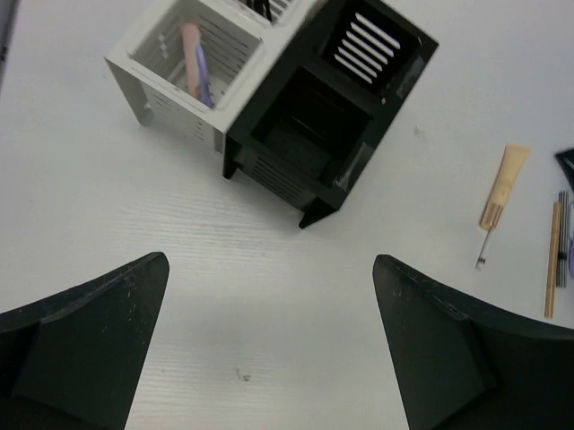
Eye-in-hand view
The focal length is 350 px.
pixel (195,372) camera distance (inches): 14.1
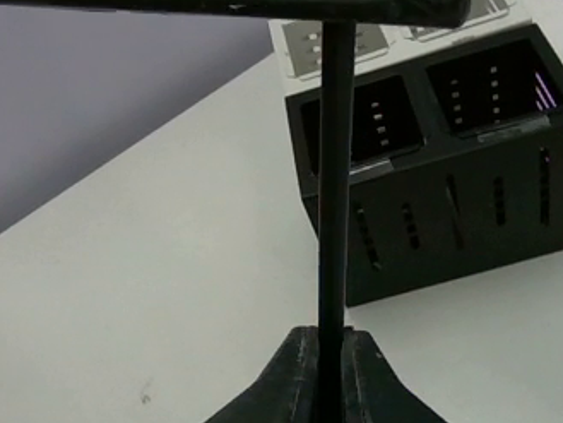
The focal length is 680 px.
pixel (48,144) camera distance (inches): 28.6
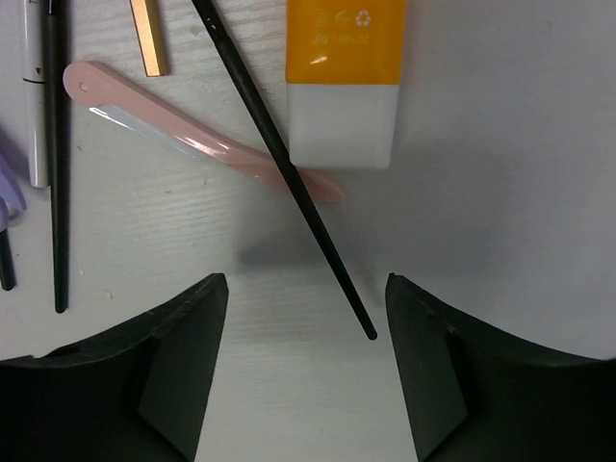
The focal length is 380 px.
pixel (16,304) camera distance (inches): 6.9
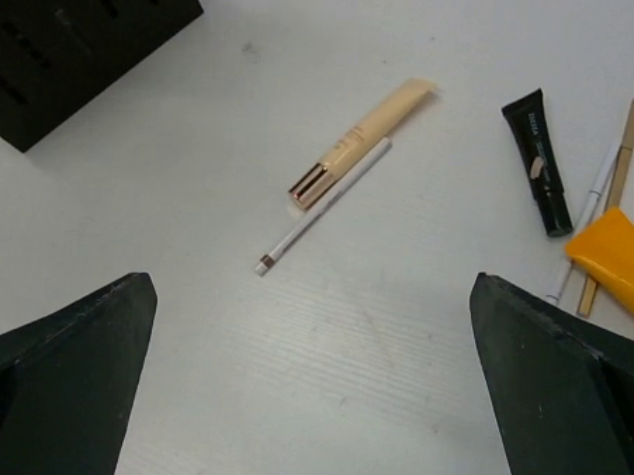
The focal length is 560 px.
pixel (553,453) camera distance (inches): 3.9
